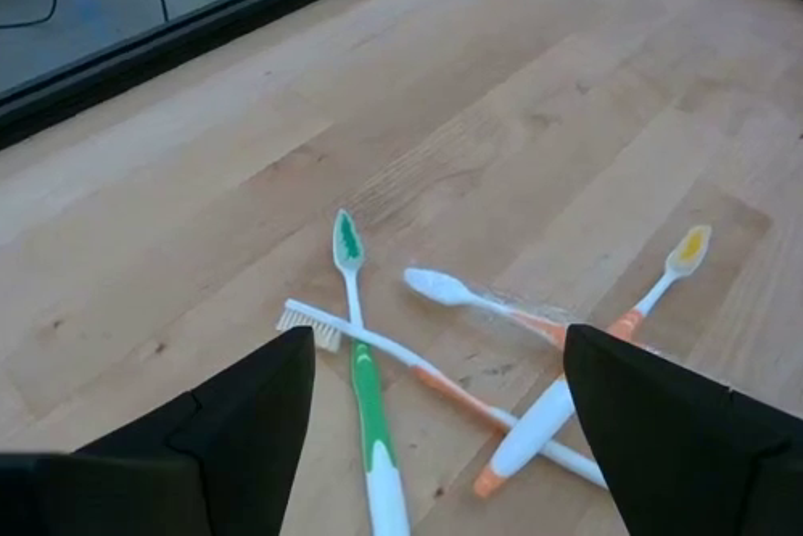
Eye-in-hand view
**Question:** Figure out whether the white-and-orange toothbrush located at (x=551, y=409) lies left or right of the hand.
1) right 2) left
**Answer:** 1)

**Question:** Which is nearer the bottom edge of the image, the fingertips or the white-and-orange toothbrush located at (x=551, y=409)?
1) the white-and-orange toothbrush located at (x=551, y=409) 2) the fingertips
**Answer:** 1)

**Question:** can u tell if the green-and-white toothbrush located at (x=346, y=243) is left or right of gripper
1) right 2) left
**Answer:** 2)

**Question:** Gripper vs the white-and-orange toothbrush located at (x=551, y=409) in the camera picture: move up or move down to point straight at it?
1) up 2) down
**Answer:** 2)

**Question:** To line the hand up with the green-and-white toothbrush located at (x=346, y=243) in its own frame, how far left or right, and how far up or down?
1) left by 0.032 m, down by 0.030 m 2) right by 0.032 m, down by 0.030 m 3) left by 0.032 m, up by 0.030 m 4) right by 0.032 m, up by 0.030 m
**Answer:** 1)

